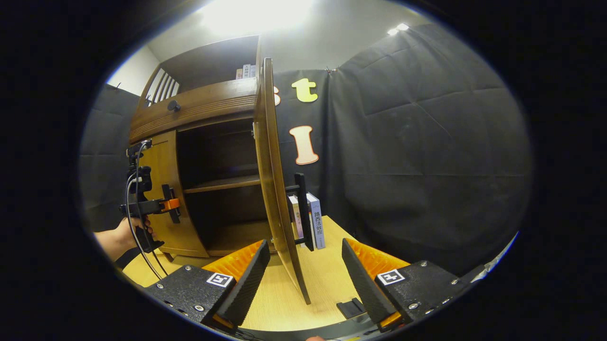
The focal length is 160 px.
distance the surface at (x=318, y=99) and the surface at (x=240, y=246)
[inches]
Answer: About 51 inches
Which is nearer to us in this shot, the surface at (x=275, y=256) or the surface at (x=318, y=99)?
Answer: The surface at (x=275, y=256)
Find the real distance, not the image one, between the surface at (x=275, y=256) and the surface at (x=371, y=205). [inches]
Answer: About 23 inches
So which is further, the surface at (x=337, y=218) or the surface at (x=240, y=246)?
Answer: The surface at (x=337, y=218)
